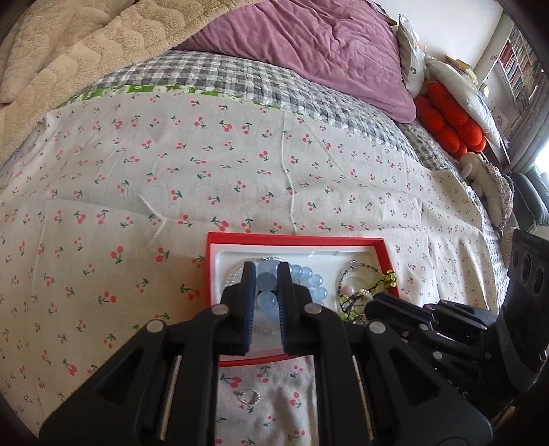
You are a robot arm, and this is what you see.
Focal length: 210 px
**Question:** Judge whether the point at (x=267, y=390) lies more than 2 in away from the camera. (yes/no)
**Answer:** yes

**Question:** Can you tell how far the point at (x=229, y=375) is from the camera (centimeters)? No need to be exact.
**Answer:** Roughly 14 cm.

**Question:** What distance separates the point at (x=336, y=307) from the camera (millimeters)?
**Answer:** Roughly 167 mm.

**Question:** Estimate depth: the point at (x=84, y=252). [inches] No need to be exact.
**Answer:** Its depth is about 6 in.

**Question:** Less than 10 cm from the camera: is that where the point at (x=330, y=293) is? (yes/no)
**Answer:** no

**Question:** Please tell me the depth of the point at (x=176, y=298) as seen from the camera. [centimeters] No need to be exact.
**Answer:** Around 15 cm.

